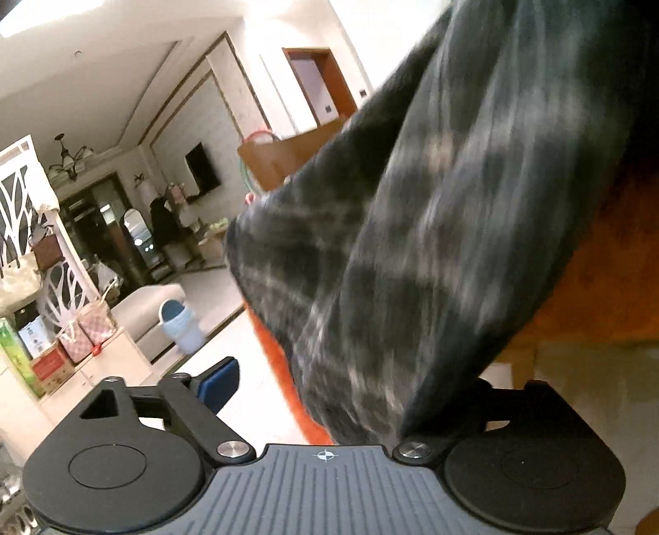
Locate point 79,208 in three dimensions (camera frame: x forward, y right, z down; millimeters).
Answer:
(3811, -4109, -1302)

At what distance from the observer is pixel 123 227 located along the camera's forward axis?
14.354 ft

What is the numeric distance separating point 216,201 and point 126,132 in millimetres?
2037

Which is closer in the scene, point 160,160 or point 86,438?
point 86,438

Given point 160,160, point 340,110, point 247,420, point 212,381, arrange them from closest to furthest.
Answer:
point 212,381
point 247,420
point 340,110
point 160,160

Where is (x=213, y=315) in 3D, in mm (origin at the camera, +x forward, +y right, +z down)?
(2490, -948, 242)

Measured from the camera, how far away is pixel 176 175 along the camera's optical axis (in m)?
4.205

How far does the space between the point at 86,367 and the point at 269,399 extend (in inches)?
46.07

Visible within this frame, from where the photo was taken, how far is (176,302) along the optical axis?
78.73 inches

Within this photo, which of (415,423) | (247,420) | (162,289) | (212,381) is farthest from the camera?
(162,289)

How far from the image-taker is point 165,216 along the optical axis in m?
4.271

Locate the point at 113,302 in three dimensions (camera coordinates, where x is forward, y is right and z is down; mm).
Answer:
(2735, -2266, 165)

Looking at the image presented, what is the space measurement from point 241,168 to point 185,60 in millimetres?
1594

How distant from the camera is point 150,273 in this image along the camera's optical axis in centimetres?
475.6

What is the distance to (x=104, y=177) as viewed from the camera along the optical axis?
13.355 ft

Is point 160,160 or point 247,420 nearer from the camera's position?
point 247,420

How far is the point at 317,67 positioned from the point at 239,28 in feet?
4.356

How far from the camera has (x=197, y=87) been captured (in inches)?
118.13

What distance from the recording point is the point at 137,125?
3.626 m

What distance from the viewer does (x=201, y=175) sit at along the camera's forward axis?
3.823 metres

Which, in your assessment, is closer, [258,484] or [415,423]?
[258,484]

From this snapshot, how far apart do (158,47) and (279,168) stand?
119.60 inches

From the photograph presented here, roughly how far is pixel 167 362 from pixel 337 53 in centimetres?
387.4
